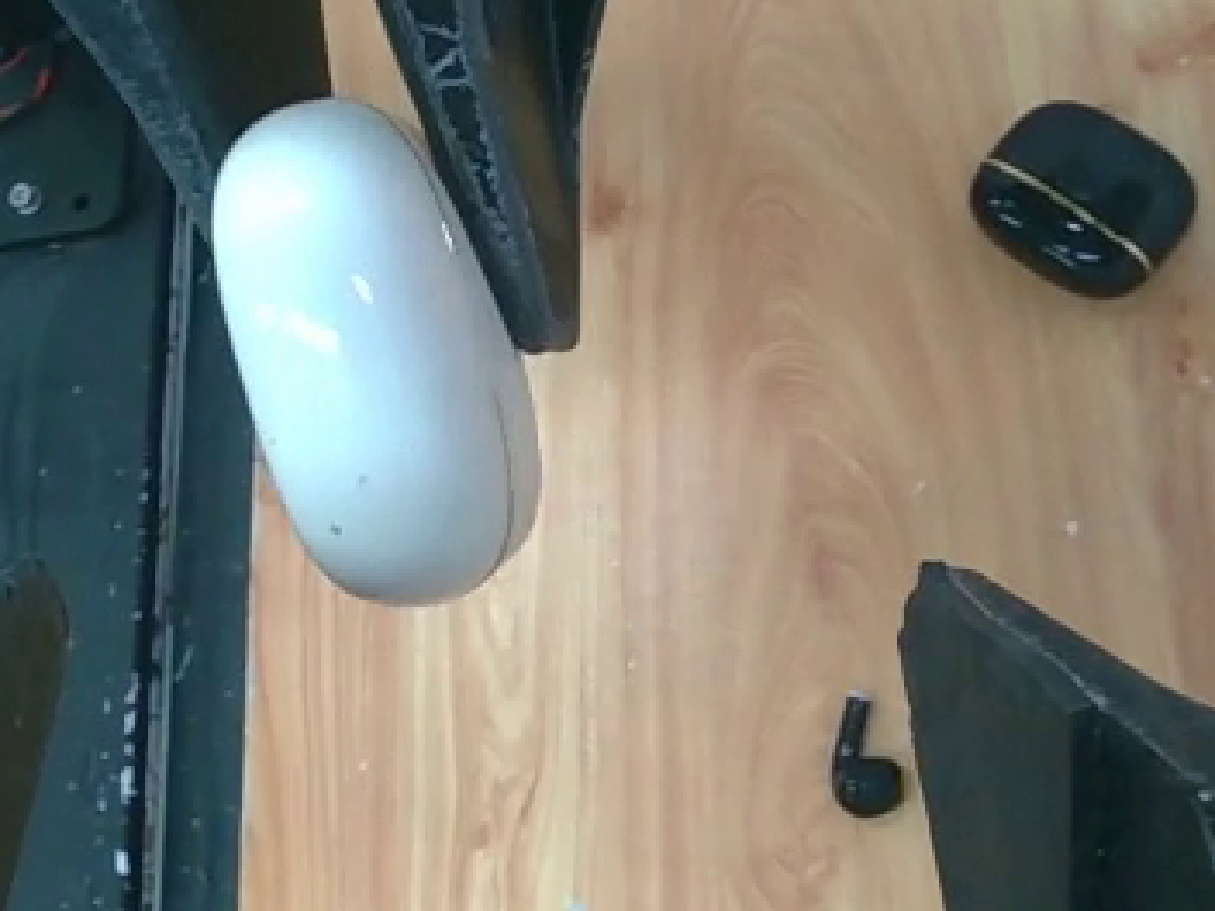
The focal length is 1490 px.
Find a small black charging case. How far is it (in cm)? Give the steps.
Position in the image: (1078, 194)
Endpoints: (1002, 137), (1165, 259)
Apparent size = sqrt((1165 - 1002)^2 + (259 - 137)^2) = 204 px
Real size: about 5.3 cm
Depth = focal length * real size / apparent size = 1490 * 5.3 / 204 = 38.7 cm
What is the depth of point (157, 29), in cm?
15.4
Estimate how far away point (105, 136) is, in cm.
50.7
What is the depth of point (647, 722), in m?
0.404
